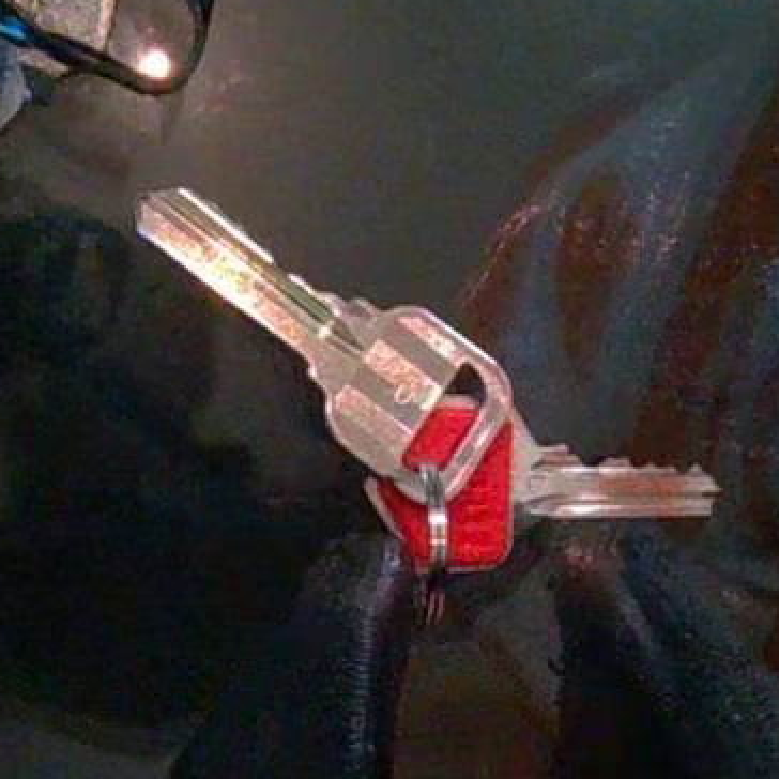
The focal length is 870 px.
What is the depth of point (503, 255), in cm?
11.6
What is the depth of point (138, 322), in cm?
10.1
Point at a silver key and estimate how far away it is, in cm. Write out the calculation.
Pixel: (384, 364)
Edge pixels: (139, 204), (485, 452)
Span in pixels = √((485 − 139)² + (452 − 204)²) = 426 px
Actual span ≈ 5.0 cm
Distance from the camera = focal length × actual span ÷ span in pixels = 870 × 5.0 ÷ 426 = 10.2 cm
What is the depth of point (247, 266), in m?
0.100
